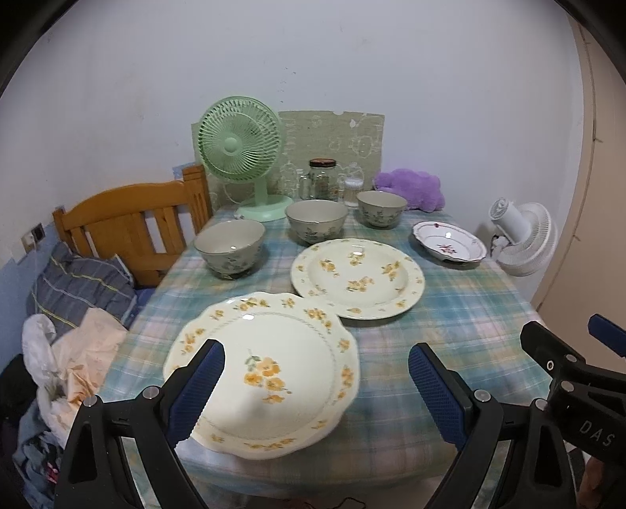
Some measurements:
Operator: Determine the additional camera distance of point (305,98) over point (234,387). No need to be exact. Tell me briefly.
Robot: Around 15 in deeper.
Operator: distance from point (234,387) to point (182,118)? No need to be exact. Tell me briefly.
Robot: Just about 31 in.
Operator: Between point (113,301) and point (272,443), what's the distance? No need to be exact. Tell me briefly.
Robot: roughly 34 in
Operator: Find the distance between point (359,438) and the camera. No need to be exact. Tell me briefly.
Robot: Roughly 7 in from the viewpoint.
